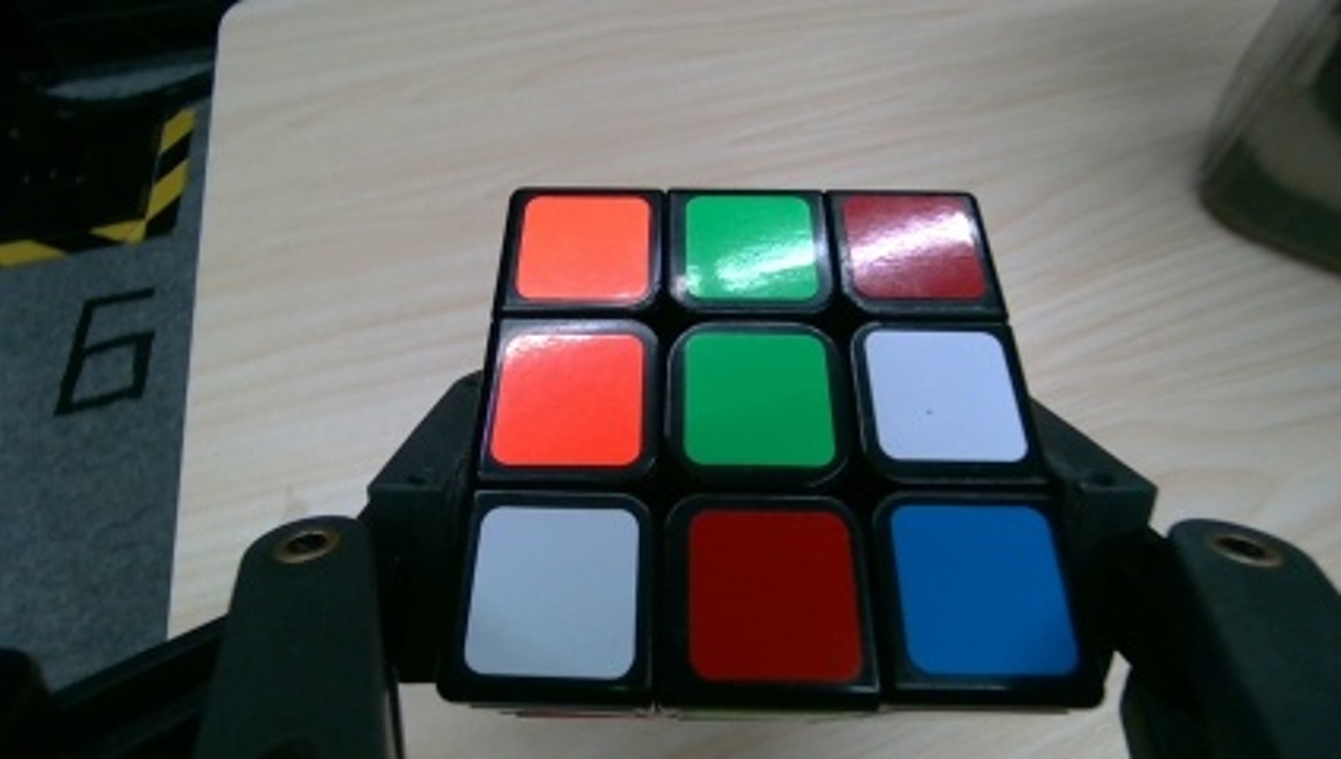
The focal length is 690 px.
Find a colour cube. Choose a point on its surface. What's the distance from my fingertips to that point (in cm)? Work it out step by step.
Where the fingertips would meet: at (728, 425), depth ≈ 11.4 cm
Colour cube: at (766, 510), depth ≈ 7.1 cm
Ahead = object depth - fingertip depth = 7.1 - 11.4 = -4.3 cm
Right of the fingertips ≈ 0.0 cm
Down from the fingertips ≈ 0.6 cm
Distance = sqrt(ahead^2 + right^2 + down^2) = sqrt((-4.3)^2 + 0.0^2 + 0.6^2) = 4.3 cm
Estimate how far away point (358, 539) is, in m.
0.068
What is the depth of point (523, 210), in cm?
9.1
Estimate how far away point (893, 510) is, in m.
0.071
